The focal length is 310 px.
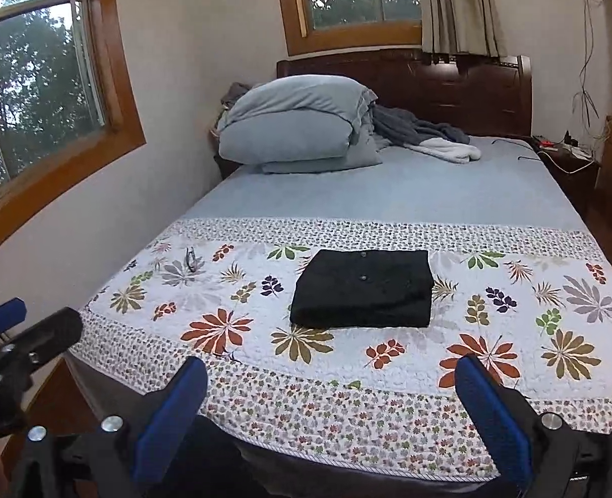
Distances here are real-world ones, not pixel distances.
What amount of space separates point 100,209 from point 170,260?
30.14 inches

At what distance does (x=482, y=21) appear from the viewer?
132.9 centimetres

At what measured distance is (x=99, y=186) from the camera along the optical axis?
1394mm

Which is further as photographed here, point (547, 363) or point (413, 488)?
point (547, 363)

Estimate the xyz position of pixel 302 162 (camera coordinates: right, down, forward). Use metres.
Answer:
(-0.023, -0.427, 1.489)

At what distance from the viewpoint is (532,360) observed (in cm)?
48.6

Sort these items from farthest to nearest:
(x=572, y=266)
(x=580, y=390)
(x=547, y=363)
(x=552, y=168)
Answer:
(x=552, y=168) > (x=572, y=266) > (x=547, y=363) > (x=580, y=390)

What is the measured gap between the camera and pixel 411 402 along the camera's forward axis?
0.503 m

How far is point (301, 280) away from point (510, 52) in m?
2.089

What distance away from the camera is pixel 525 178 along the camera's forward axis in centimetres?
117.4

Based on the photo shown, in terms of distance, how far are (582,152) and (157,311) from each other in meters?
2.577

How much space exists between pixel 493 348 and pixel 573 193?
1.798 m

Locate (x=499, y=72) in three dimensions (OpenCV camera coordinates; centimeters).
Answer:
(125.1, -121.1, 150.7)

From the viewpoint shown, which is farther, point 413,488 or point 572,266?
point 572,266

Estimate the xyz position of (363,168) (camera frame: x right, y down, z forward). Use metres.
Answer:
(0.281, -0.400, 1.478)

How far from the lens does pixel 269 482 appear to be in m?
0.493

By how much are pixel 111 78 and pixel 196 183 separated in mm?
1040

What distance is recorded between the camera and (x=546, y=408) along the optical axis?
1.280 feet

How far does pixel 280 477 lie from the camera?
475mm

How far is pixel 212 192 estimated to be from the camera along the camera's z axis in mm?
1564

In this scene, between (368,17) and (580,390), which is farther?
(368,17)

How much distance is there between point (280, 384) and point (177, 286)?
1.686 ft

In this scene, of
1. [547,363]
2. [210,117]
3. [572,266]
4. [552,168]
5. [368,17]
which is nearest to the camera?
[547,363]
